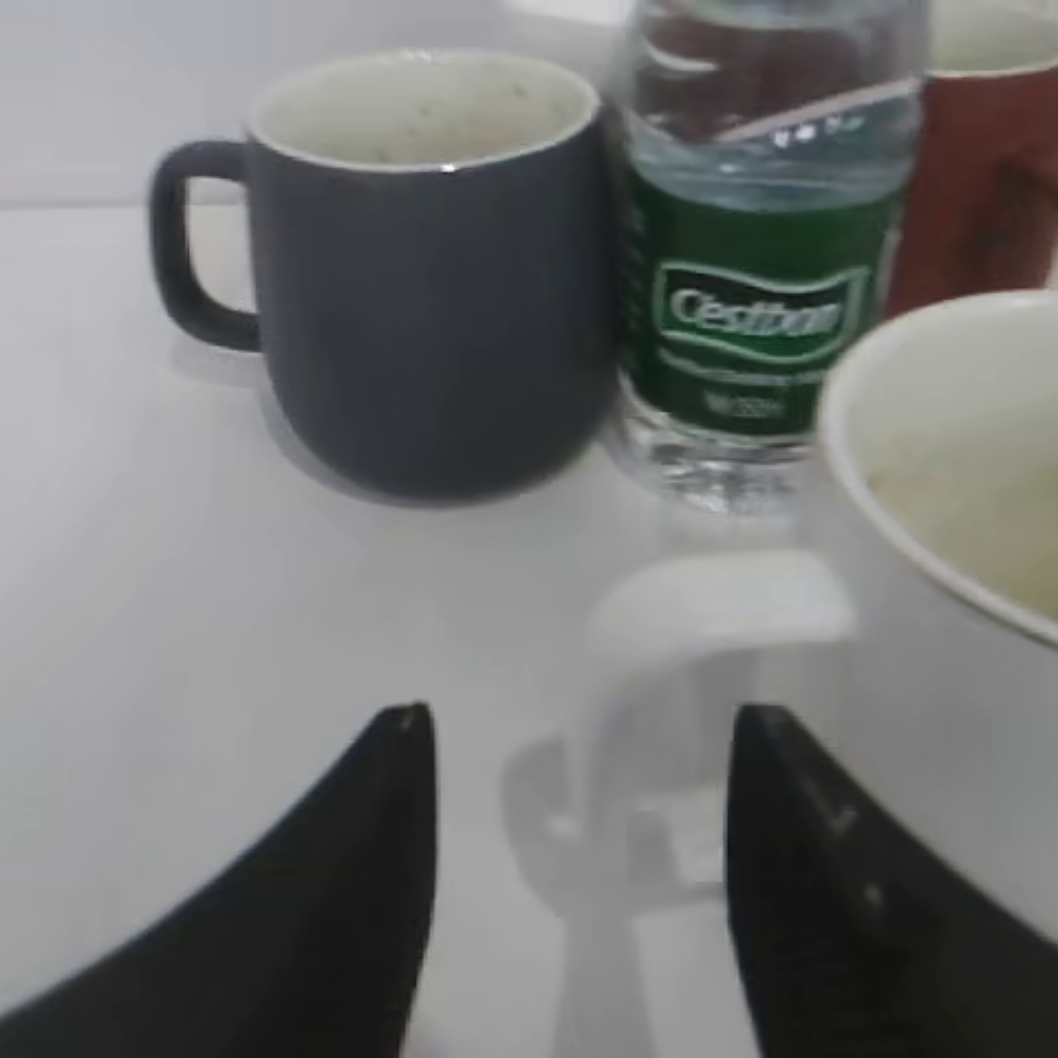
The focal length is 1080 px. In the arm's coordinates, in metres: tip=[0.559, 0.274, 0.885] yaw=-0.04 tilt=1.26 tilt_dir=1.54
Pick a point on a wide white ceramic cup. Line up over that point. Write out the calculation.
Wide white ceramic cup: pixel (1052, 571)
Spot straight below the gripper: (573, 1045)
Gap right in the image ≈ 0.082 m
Gap up in the image ≈ 0.065 m
Image right, in the arm's axes = (cos(yaw), sin(yaw)) = (cos(-0.04), sin(-0.04)) = (0.999, -0.040)
Image up, in the arm's axes = (-sin(yaw), cos(yaw)) = (0.040, 0.999)
Move = gap right × image right + gap up × image up = 0.082 × (0.999, -0.040) + 0.065 × (0.040, 0.999) = (0.085, 0.062) m
New position = tip + move = (0.559, 0.274) + (0.085, 0.062) = (0.644, 0.336) m
Distance to move = √(0.085² + 0.062²) = 0.105 m
Already lined up (within 0.02 m)? 0.105 ≥ 0.02, so no
